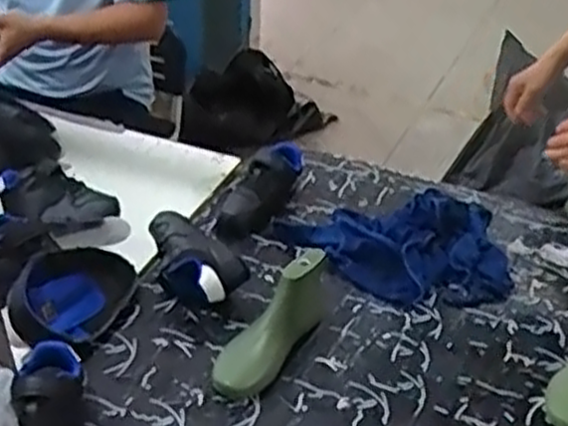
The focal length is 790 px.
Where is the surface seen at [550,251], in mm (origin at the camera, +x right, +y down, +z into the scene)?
(365, 52, 1086)

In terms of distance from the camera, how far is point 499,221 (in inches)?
44.50

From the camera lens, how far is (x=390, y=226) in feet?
3.447

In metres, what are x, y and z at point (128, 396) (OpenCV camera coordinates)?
(-0.164, 0.194, 0.831)

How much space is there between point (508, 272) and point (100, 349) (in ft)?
1.720

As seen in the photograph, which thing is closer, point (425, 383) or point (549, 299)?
point (425, 383)

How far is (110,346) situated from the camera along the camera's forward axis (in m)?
0.893

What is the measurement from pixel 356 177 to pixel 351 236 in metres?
0.175

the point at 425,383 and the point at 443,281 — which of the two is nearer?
the point at 425,383

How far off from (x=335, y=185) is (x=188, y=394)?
1.492 ft

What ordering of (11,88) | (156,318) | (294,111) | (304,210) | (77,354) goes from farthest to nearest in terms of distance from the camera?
1. (294,111)
2. (11,88)
3. (304,210)
4. (156,318)
5. (77,354)

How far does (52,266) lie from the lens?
92.5 centimetres

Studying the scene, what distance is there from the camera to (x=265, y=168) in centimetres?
108.1

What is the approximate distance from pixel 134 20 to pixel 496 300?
95.2 centimetres

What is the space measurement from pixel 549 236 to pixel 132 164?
24.52 inches

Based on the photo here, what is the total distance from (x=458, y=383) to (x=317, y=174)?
424 mm

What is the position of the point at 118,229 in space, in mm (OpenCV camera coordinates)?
(-226, 23, 1079)

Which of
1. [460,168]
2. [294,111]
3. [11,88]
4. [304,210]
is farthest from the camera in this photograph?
[294,111]

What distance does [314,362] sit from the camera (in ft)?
2.902

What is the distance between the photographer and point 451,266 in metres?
1.017

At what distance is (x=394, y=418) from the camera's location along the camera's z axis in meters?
0.833

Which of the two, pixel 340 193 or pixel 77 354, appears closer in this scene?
pixel 77 354

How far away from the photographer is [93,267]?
0.964m
